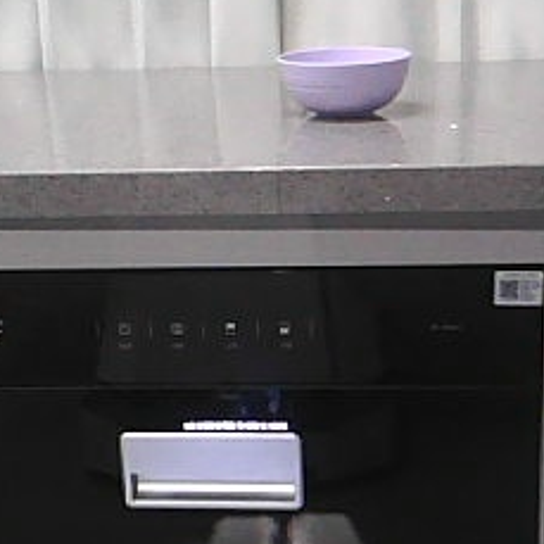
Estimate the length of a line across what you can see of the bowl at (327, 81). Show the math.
Physical size ≈ 11.4 cm
Edges: (283, 81), (402, 81)
Apparent size = 402 − 283 = 119 px
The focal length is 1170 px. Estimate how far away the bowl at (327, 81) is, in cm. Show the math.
Distance = focal length × physical size / apparent size = 1170 × 11.4 / 119 = 112.1 cm
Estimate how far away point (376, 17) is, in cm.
151.8
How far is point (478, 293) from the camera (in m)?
0.973
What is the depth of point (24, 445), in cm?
106.4
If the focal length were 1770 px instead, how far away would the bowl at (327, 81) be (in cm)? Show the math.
Distance = focal length × physical size / apparent size = 1770 × 11.4 / 119 = 169.6 cm
